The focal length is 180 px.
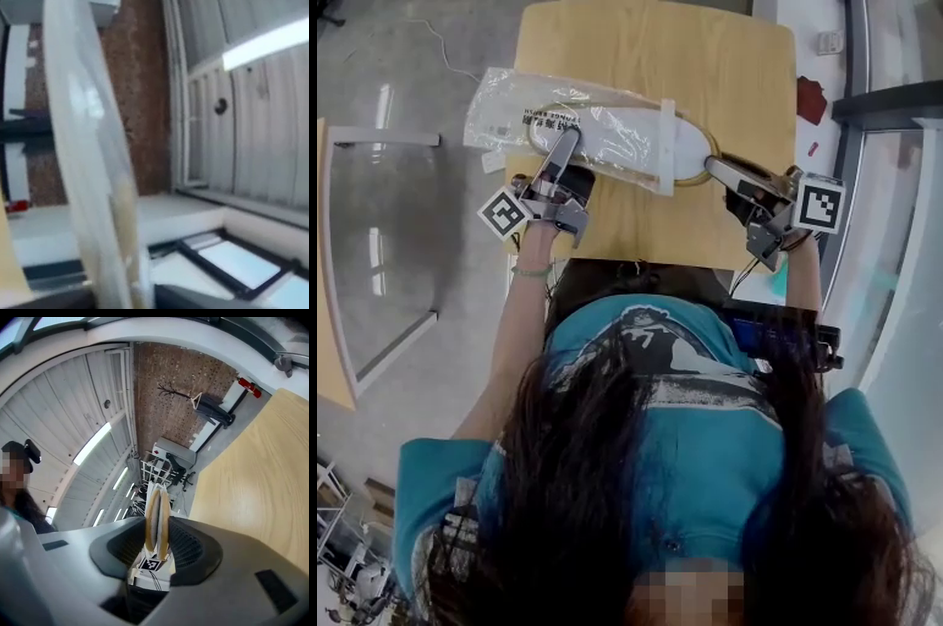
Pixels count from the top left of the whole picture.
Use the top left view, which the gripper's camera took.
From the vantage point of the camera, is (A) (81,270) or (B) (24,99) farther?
(B) (24,99)

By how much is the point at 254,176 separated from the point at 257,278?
1137 mm

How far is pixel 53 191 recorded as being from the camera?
6.431 ft

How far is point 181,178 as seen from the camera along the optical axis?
2.523 meters

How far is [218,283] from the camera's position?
1.041 m

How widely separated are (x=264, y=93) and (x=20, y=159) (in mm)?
2841

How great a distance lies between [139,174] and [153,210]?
800mm

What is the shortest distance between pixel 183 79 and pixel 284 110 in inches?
53.27

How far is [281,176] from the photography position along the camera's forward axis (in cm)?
163.6

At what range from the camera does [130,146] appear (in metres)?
2.488

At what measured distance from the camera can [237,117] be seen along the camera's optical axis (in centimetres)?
213.5

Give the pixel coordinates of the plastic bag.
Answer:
(89, 153)

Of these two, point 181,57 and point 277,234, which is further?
point 181,57

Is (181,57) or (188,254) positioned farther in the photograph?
(181,57)

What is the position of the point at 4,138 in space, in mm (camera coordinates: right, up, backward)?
(-1611, 254, -1566)

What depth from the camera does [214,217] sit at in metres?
1.835

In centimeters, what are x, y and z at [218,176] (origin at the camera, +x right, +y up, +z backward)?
(88.2, -27.7, -238.7)

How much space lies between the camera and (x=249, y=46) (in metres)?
1.568
